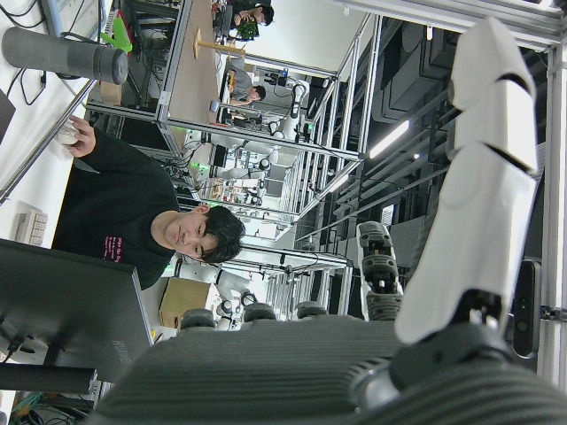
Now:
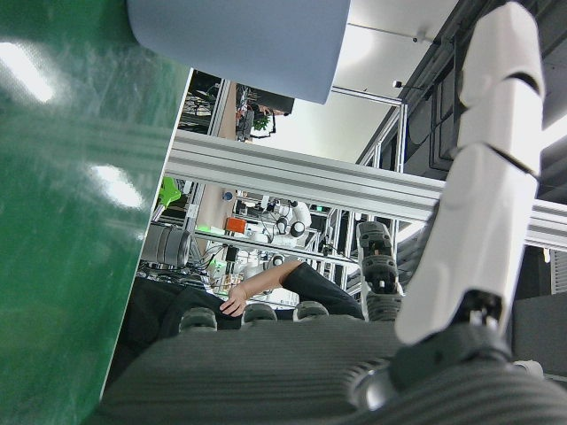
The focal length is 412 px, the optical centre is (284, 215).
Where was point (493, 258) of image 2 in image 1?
moved
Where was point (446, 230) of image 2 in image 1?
on the gripper
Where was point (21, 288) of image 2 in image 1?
out of view
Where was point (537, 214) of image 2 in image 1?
out of view
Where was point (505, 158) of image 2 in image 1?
moved
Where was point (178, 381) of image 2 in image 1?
on the gripper
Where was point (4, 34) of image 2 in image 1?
out of view
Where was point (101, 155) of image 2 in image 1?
out of view
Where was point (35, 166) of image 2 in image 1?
out of view
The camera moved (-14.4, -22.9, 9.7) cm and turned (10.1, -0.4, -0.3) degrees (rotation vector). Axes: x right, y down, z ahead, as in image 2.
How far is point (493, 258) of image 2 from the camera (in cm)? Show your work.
Match in image 1: it moved, so can't triangulate
Depth ≈ 9.3 cm
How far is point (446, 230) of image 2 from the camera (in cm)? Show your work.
Match in image 1: it moves with the camera, so can't triangulate
Depth ≈ 10.2 cm
